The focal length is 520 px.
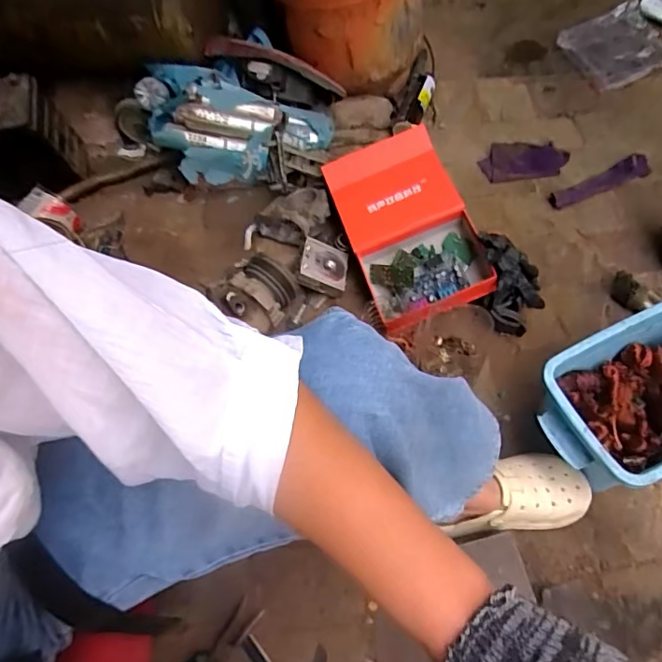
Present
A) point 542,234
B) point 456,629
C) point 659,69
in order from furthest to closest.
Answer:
point 659,69 > point 542,234 > point 456,629

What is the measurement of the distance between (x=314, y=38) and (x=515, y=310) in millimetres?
720

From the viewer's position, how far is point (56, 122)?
1103 millimetres

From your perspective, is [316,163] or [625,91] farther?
[625,91]

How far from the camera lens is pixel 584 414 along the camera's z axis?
0.685 metres

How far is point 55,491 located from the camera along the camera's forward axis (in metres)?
0.423

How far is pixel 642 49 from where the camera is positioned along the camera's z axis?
1.175 metres

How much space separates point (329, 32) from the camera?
1071 millimetres

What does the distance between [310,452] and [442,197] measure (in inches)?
27.69

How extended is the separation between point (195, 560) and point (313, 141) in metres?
0.853

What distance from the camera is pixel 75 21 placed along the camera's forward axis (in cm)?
108.5

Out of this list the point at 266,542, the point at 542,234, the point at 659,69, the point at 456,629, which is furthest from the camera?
the point at 659,69

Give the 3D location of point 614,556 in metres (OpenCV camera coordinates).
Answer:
(0.399, 0.315, 0.698)

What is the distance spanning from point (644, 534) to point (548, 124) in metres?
0.850

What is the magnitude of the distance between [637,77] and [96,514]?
1.328 meters

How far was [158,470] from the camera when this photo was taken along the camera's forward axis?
0.336m

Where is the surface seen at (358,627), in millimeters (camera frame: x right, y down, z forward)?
(39, 397, 691)

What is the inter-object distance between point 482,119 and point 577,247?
0.391 meters

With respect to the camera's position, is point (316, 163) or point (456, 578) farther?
point (316, 163)

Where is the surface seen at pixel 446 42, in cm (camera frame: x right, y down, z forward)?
(29.7, -72.6, 131.1)

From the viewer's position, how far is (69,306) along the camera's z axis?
242 mm

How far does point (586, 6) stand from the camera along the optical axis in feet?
4.103

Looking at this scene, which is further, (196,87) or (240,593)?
(196,87)
